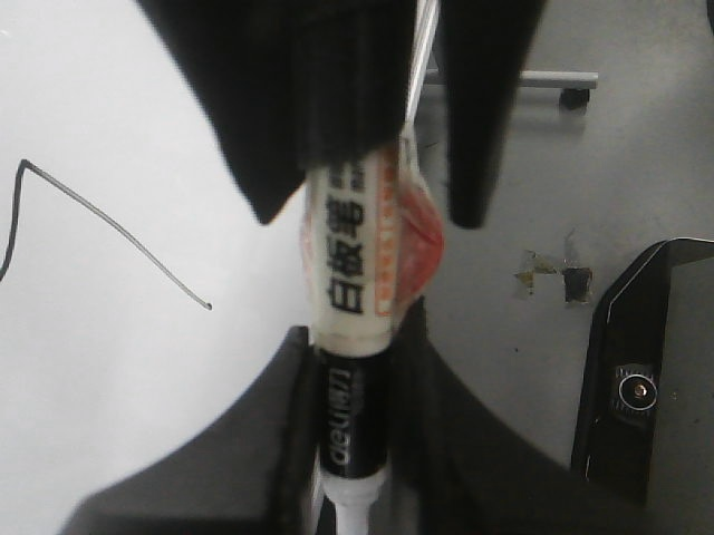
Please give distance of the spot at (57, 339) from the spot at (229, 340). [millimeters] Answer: The distance from the spot at (57, 339) to the spot at (229, 340) is 101 millimeters.
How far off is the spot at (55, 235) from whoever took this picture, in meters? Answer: The spot at (55, 235) is at a depth of 0.303 meters.
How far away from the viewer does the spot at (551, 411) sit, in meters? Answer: The spot at (551, 411) has a depth from the camera of 0.977 meters.
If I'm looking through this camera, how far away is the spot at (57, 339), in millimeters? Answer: The spot at (57, 339) is at a depth of 304 millimeters.
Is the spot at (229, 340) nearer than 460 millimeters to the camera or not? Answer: yep
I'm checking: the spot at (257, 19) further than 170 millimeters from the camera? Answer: nope
